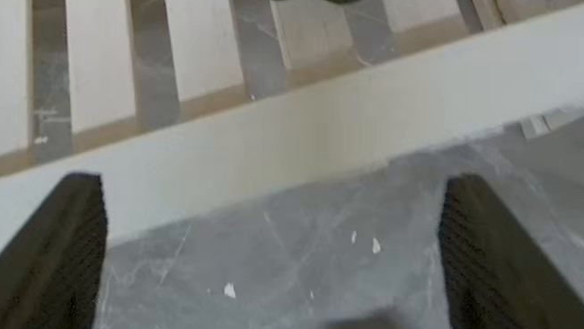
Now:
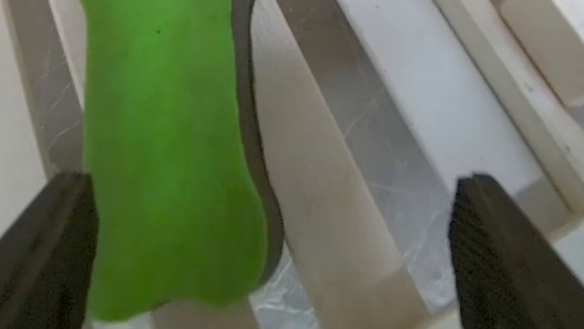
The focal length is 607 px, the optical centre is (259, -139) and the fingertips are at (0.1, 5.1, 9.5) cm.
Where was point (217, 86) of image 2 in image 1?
out of view
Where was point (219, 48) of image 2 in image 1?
out of view
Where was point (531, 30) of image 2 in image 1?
out of view
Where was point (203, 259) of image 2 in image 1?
out of view
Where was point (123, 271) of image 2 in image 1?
out of view
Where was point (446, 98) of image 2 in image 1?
out of view
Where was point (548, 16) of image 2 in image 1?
out of view
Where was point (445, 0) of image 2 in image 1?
out of view
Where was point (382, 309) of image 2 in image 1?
[437, 32]
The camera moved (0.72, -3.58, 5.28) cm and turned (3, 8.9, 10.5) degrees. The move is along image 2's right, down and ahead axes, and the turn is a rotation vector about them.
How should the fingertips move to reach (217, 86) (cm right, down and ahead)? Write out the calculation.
Match in image 1: out of view, so can't triangulate
Depth ≈ 12.1 cm
Right of the camera ≈ -0.9 cm
Down from the camera ≈ 4.2 cm
From the fingertips = (right, down, depth) − fingertips = (-0.9, 4.2, 12.1) − (0.1, 5.1, 9.5) = (-1.0, -0.9, 2.6) cm
Would the fingertips close on that exact spot? no
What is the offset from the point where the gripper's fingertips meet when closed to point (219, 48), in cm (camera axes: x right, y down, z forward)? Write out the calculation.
Match in image 1: out of view, so can't triangulate
Depth ≈ 12.4 cm
Right of the camera ≈ -0.8 cm
Down from the camera ≈ 3.6 cm
From the fingertips = (right, down, depth) − fingertips = (-0.8, 3.6, 12.4) − (0.1, 5.1, 9.5) = (-0.9, -1.5, 2.9) cm
Would the fingertips close on that exact spot? no
